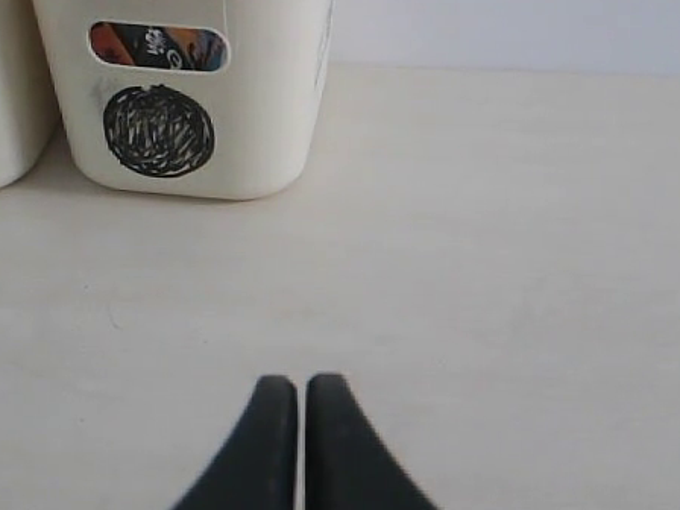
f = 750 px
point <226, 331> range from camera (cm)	39
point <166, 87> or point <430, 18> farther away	point <430, 18>
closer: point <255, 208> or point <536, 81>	point <255, 208>
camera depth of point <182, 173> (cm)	46
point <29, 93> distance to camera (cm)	47
